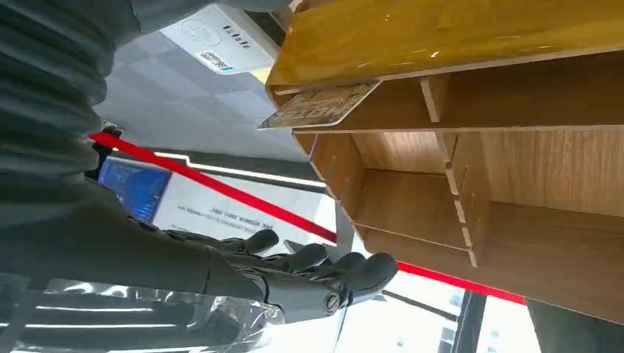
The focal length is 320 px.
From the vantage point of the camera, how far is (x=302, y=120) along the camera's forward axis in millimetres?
145

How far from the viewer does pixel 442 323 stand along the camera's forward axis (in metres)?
3.28

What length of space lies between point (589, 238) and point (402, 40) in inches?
6.86

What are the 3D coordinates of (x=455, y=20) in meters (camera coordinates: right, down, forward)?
(0.058, -0.064, 0.129)

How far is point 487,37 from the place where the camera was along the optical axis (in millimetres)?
118

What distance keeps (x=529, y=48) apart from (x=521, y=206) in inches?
6.02

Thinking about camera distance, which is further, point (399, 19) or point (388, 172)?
point (388, 172)

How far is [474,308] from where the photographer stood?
9.947 feet

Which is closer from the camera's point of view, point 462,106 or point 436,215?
point 462,106

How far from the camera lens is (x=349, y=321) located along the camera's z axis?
3886 mm

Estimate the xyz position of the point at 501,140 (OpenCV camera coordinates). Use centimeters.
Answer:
(11.5, -2.3, 19.2)

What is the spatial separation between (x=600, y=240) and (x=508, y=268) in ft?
0.17

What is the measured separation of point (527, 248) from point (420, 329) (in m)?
3.68

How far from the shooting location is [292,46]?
0.20 meters

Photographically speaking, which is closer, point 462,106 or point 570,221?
point 462,106

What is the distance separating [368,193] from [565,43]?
0.613 feet

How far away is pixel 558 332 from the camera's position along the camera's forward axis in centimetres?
63.7

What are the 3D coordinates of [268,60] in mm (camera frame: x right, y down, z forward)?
(-33, -88, 238)

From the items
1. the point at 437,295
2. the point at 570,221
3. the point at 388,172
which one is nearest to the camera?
the point at 570,221

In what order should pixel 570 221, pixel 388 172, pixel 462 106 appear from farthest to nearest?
pixel 388 172 > pixel 570 221 > pixel 462 106

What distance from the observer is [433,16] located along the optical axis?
5.38 inches

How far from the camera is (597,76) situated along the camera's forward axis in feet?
0.40

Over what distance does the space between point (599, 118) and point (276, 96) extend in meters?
0.16
